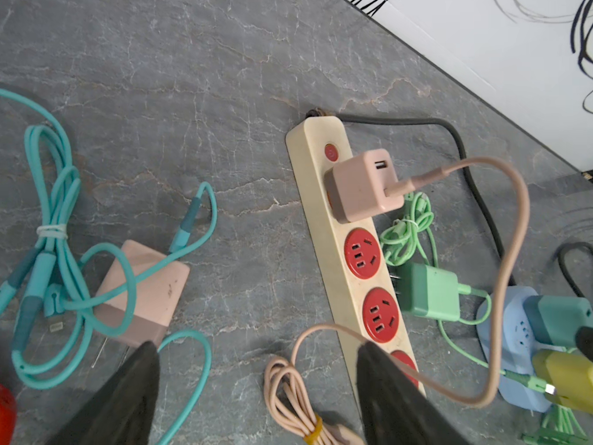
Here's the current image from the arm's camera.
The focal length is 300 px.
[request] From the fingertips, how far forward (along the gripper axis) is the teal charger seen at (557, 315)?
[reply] Approx. 144 mm
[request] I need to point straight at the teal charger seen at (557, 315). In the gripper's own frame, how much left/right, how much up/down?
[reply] Right 298 mm, down 154 mm
